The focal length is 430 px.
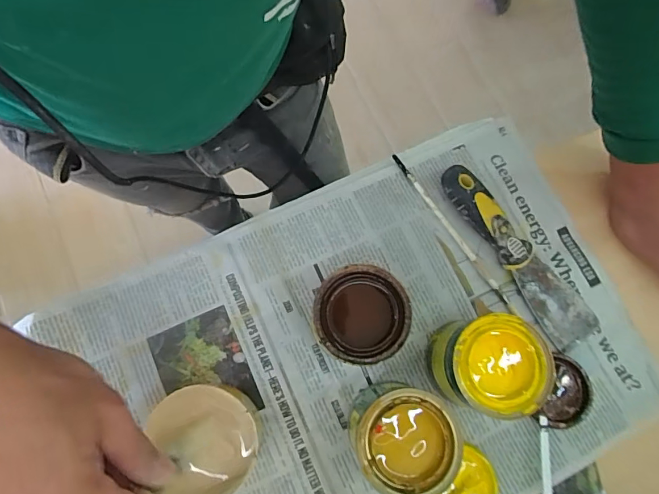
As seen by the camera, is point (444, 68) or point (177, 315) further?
point (444, 68)

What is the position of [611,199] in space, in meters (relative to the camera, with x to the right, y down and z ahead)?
(0.266, -0.045, 0.405)

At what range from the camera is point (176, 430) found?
1.086 feet

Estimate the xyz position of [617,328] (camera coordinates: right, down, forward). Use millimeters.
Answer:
(257, 73, 384)

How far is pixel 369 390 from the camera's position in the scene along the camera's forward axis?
1.208 feet

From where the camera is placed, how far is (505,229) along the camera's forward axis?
0.389 meters

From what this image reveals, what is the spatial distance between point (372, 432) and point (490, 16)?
1.574 metres

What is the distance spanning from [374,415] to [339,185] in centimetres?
21.3

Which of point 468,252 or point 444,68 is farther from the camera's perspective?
point 444,68

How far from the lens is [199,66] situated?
274mm

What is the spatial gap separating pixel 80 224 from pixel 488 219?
1177 millimetres

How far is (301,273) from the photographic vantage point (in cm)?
39.3

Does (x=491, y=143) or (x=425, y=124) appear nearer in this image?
(x=491, y=143)

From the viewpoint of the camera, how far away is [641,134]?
0.331 m

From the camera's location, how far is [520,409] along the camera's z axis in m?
0.304

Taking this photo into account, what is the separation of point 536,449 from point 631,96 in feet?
0.935

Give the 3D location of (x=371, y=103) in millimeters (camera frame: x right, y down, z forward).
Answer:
(135, -464, 1389)

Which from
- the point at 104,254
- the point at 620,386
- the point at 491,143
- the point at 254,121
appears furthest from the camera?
the point at 104,254

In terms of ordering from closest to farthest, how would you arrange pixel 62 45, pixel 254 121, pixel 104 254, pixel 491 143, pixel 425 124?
pixel 62 45 → pixel 491 143 → pixel 254 121 → pixel 104 254 → pixel 425 124

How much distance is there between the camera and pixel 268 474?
35.1 centimetres

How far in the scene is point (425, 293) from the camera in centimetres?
39.1

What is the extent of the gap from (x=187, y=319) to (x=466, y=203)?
0.272 metres

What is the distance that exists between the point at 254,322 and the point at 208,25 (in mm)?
236
